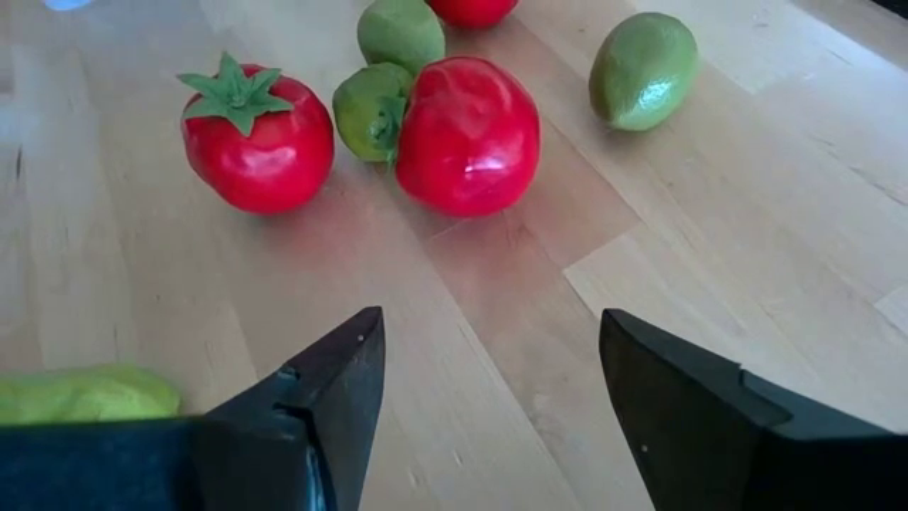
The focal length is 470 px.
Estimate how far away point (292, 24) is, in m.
0.324
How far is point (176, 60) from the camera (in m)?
0.323
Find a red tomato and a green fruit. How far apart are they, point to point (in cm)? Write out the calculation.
Red tomato: at (468, 144), depth ≈ 18.4 cm
Green fruit: at (644, 68), depth ≈ 21.2 cm
Gap across the image ≈ 9.2 cm
Depth gap = 21.2 − 18.4 = 2.8 cm
Distance = √(gap across the image² + depth gap²) = √(9.2² + 2.8²) = 9.6 cm
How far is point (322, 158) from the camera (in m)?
0.220
